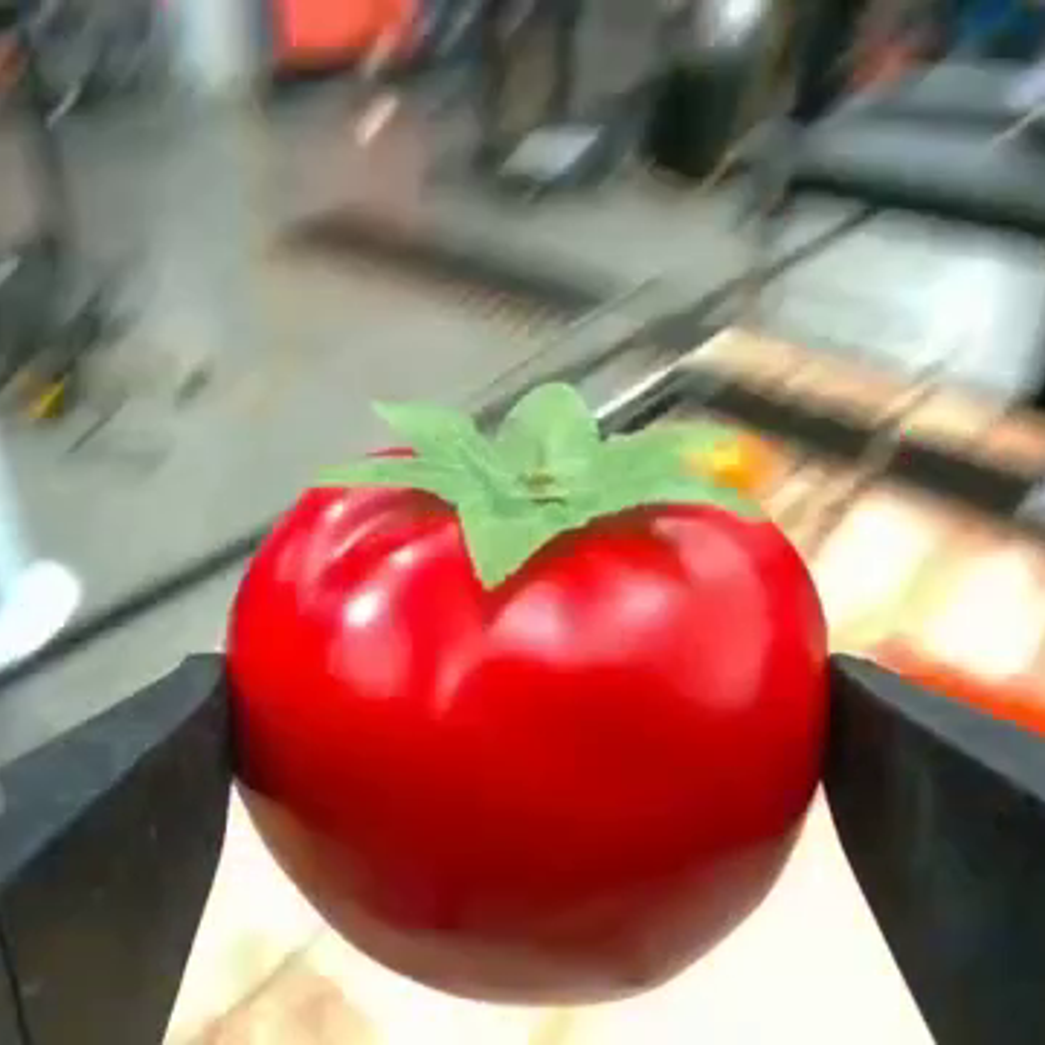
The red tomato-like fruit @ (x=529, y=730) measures 0.065 m across.
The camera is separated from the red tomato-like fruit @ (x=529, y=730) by 0.086 m.
